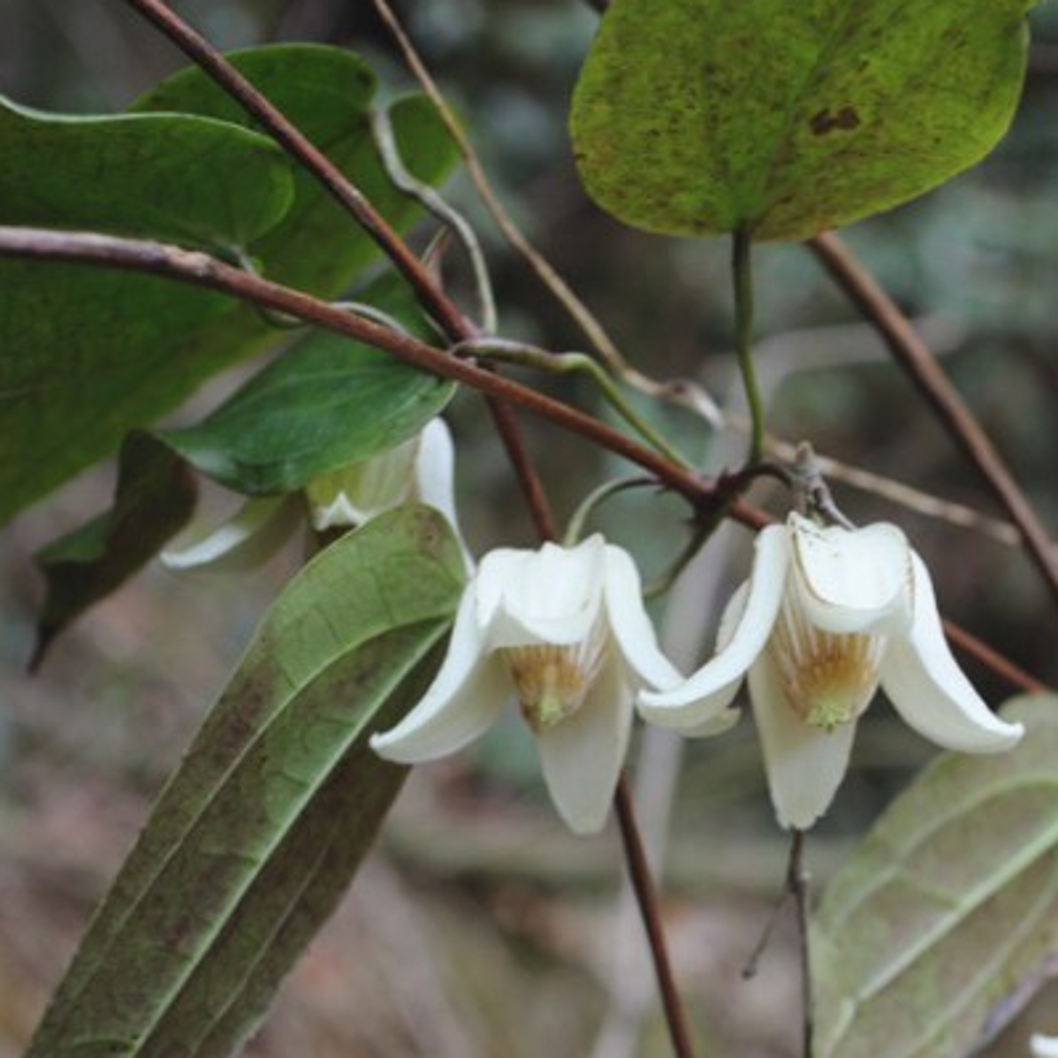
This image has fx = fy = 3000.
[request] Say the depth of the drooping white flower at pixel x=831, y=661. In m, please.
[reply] ~0.263 m
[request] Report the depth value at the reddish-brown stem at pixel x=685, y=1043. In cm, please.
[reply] ~28.9 cm
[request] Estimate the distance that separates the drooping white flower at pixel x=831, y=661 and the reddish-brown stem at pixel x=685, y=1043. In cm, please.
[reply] ~4.5 cm
